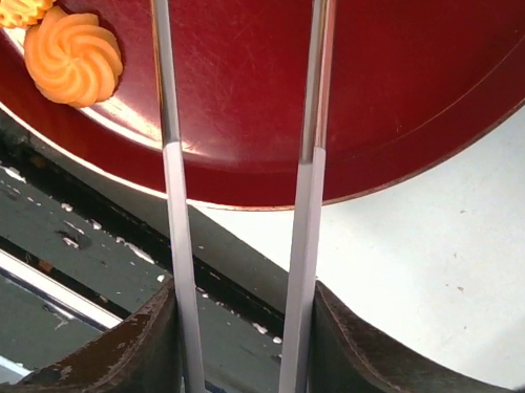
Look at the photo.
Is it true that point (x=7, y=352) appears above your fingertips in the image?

no

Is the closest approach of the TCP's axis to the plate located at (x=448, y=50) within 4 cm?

no

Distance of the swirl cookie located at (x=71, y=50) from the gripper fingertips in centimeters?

12.7 cm

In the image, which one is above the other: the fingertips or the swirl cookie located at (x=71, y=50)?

the swirl cookie located at (x=71, y=50)

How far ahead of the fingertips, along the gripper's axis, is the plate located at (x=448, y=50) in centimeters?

11.3 cm

